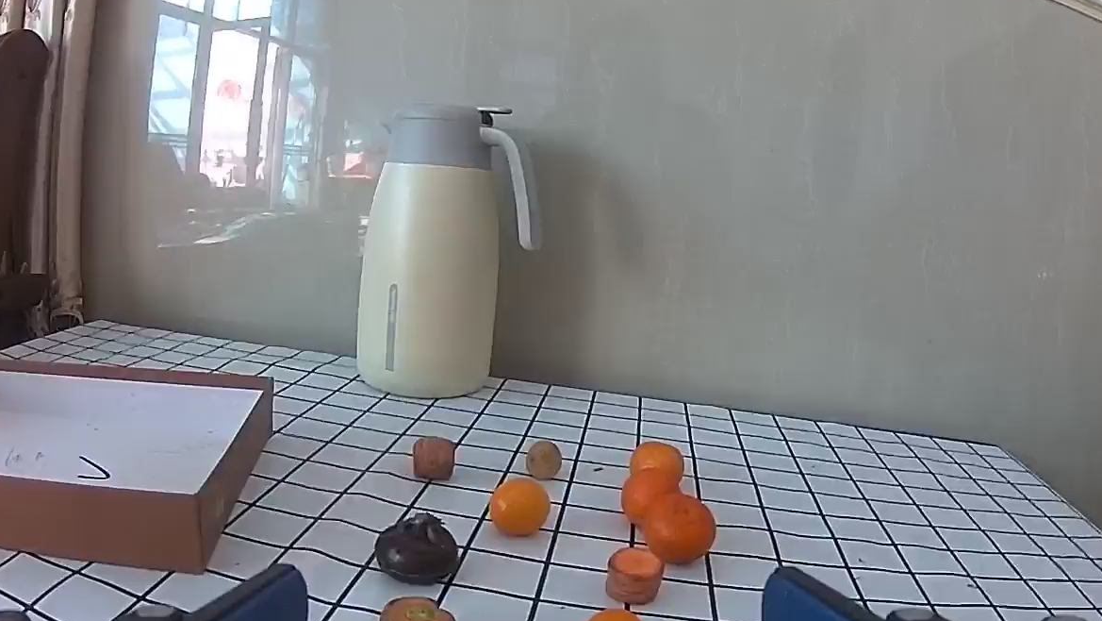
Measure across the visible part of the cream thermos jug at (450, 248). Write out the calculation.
Physical span ≈ 26.8 cm
Opposite edges: (438, 397), (463, 106)
Span in the image = √((463 - 438)² + (397 - 106)²) = 292 px
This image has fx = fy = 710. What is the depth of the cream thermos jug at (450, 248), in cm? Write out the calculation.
Depth = focal length × physical span / span in the image = 710 × 26.8 / 292 = 65.2 cm
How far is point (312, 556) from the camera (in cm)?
36.7
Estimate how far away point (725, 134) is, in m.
0.677
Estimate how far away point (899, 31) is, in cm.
61.3
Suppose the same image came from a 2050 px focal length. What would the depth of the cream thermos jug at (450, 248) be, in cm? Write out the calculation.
Depth = focal length × physical span / span in the image = 2050 × 26.8 / 292 = 188.2 cm
